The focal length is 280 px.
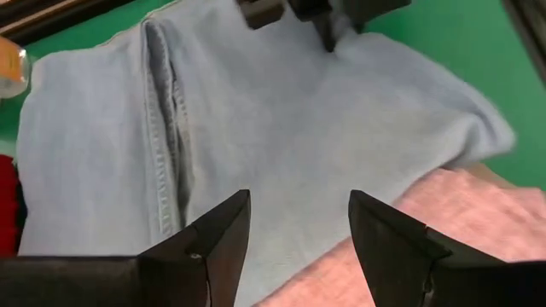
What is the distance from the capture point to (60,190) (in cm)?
32.2

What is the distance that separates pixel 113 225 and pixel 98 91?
0.563ft

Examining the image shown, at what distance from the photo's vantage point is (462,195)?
23.4 centimetres

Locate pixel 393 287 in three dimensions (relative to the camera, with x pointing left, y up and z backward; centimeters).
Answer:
(-3.2, -3.6, -7.4)

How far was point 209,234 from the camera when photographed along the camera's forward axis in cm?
6.9

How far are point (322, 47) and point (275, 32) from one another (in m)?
0.059

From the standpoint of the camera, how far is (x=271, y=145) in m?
0.292

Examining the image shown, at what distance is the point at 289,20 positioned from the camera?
32.0cm

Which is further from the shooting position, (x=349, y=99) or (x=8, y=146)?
(x=8, y=146)

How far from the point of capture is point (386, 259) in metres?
0.078

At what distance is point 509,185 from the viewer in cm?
24.0

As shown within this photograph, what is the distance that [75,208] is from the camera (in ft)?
1.031

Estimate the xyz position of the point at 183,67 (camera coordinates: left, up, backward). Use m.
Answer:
(0.109, 0.106, -0.329)

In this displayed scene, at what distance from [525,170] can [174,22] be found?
1.333 ft

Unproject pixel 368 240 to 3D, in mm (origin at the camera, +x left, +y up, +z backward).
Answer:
(-30, -28, -90)

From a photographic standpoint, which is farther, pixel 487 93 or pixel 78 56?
pixel 78 56

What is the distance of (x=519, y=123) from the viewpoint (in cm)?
25.0

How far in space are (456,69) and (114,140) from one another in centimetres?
38.1

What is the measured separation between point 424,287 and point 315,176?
206 millimetres

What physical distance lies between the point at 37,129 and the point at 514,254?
515 mm
